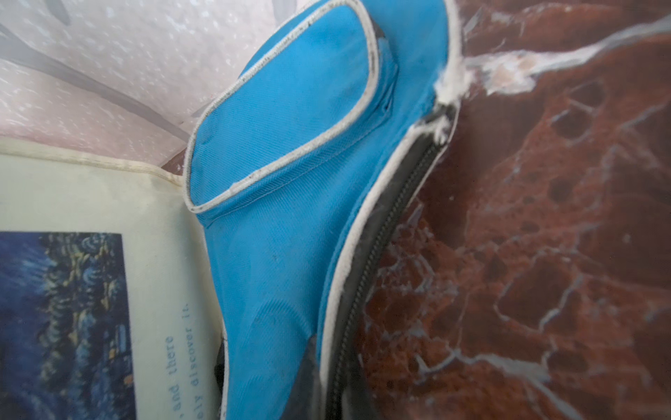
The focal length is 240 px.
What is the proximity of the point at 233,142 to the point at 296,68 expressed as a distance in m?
0.055

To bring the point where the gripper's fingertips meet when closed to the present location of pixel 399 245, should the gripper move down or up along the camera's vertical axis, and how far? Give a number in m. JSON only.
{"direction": "up", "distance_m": 0.034}

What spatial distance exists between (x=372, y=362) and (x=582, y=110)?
13.3cm

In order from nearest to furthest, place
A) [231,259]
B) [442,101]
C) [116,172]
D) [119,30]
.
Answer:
1. [442,101]
2. [231,259]
3. [116,172]
4. [119,30]

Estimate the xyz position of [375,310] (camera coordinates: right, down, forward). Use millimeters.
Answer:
(24, 47, 119)

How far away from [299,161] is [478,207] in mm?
83

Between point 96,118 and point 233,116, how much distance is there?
27.3cm

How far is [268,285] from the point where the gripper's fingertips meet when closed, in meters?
0.037

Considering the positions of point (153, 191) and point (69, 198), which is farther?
point (153, 191)

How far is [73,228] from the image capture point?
5.32 inches

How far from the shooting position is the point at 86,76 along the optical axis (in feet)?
0.800

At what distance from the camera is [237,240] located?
0.130 m

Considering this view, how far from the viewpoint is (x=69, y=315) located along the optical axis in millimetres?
117

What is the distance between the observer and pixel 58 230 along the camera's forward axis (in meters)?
0.130

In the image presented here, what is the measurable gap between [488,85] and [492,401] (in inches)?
4.98

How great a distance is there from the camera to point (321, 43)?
12.0 centimetres

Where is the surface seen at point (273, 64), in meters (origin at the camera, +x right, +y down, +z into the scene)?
(-0.033, -0.083, 0.142)

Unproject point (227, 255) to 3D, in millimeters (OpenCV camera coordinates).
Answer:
(-57, 23, 133)

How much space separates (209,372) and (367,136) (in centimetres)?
16.1

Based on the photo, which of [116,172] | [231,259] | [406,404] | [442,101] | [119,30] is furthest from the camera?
[119,30]

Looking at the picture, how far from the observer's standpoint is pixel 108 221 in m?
0.149

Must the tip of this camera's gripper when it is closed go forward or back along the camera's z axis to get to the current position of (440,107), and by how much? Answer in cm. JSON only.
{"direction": "back", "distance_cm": 2.0}

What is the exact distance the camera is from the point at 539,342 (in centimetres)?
8.5

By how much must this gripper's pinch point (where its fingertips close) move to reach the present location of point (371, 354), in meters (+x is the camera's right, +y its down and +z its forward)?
(0.021, 0.014, 0.020)

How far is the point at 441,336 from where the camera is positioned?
0.331 feet

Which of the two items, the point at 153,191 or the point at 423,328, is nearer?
the point at 423,328
